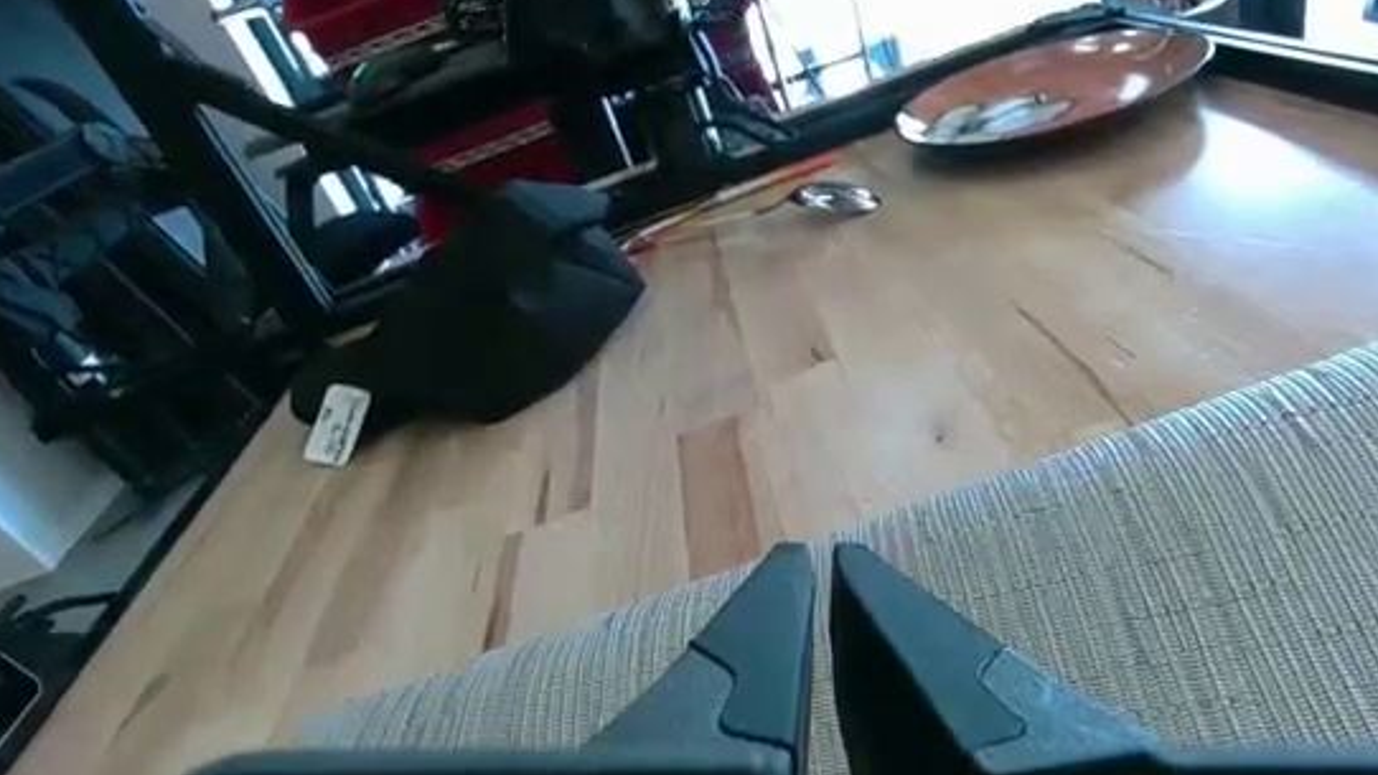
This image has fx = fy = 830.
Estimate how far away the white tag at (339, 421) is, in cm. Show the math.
Real span ≈ 5.3 cm
Endpoints: (323, 463), (353, 387)
Span in the image = √((353 - 323)² + (463 - 387)²) = 82 px
Distance = focal length · real span / span in the image = 830 · 5.3 / 82 = 53.6 cm
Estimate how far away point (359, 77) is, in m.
1.030
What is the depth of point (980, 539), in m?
0.244
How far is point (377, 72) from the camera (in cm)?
102.9
